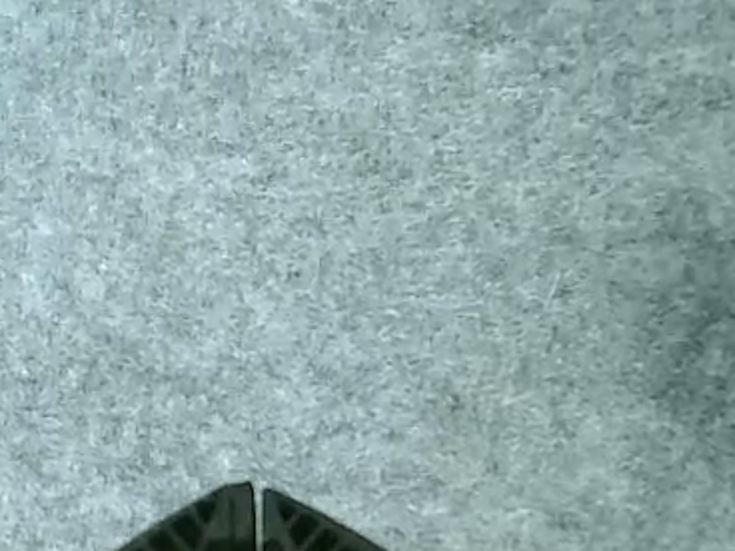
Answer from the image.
Question: Range to the bare grey table near x=468, y=174?
A. 38.7 cm B. 20.8 cm
Answer: B. 20.8 cm

Question: Range to the surface at x=530, y=298?
A. 20.2 cm B. 30.3 cm
Answer: A. 20.2 cm

Question: Range to the surface at x=412, y=462?
A. 29.9 cm B. 21.1 cm
Answer: B. 21.1 cm

Question: Range to the surface at x=90, y=156?
A. 223.3 cm B. 107.5 cm C. 51.7 cm D. 24.9 cm
Answer: D. 24.9 cm

Question: Range to the surface at x=724, y=220?
A. 9.9 cm B. 18.8 cm
Answer: B. 18.8 cm

